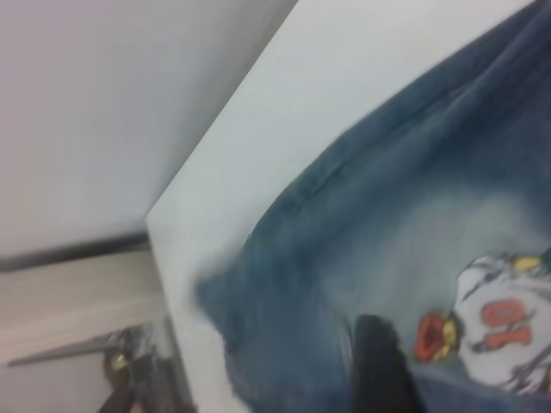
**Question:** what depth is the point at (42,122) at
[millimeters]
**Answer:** approximately 455 mm

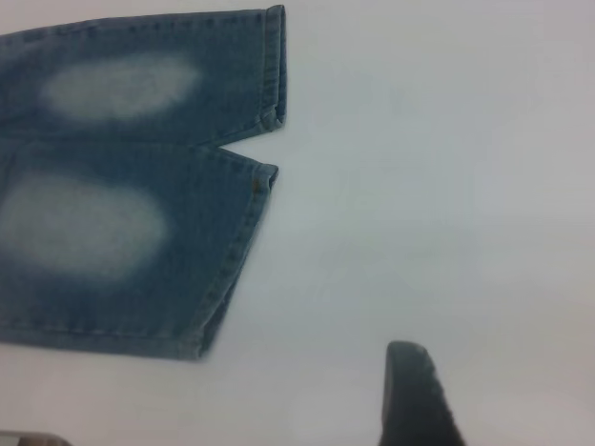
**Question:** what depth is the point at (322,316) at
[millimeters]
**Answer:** approximately 440 mm

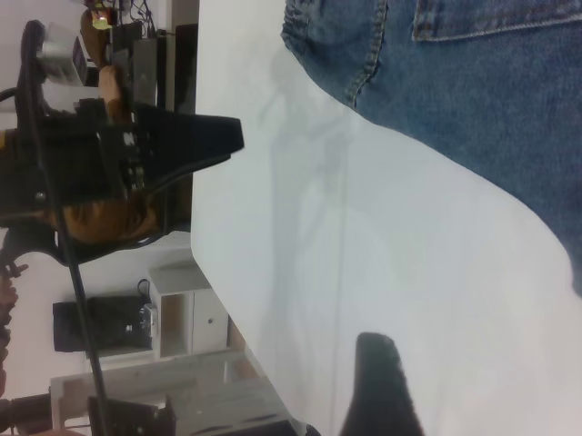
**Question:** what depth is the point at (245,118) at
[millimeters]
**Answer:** approximately 571 mm

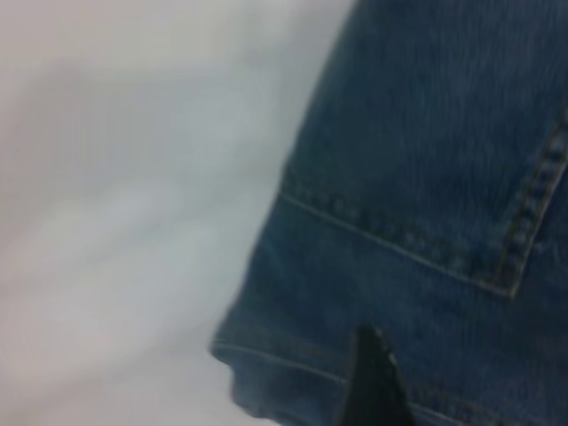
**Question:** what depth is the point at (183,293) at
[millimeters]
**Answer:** approximately 277 mm

